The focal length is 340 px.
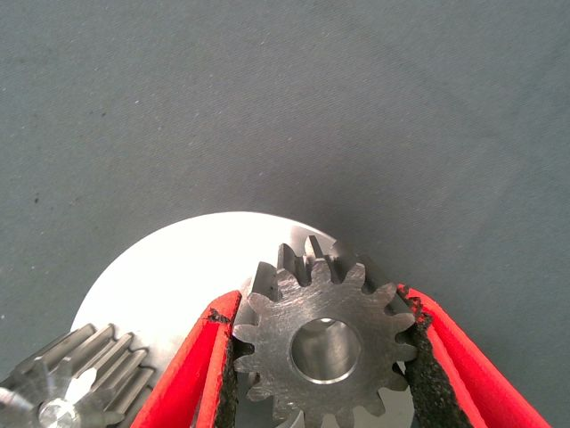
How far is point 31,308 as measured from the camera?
0.430 feet

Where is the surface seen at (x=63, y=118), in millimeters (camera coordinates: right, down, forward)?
(-83, -33, 124)

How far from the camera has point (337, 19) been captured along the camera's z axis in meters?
0.12

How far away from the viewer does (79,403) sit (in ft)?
0.34

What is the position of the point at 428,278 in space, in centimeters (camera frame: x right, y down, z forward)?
(5.5, 2.8, 13.6)

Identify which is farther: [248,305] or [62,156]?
[62,156]

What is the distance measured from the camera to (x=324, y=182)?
130 mm

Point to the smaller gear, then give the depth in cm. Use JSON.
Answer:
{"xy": [324, 345], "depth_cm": 8.2}

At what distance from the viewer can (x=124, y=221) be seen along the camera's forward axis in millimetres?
129

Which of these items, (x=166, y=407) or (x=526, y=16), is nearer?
(x=166, y=407)

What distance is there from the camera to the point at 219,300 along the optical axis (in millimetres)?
86

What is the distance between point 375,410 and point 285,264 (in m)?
0.04

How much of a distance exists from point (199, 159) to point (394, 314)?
88mm

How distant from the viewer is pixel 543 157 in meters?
0.13

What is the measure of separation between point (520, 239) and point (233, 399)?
0.12 meters

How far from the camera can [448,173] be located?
131 mm

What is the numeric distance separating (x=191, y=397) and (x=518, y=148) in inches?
5.49
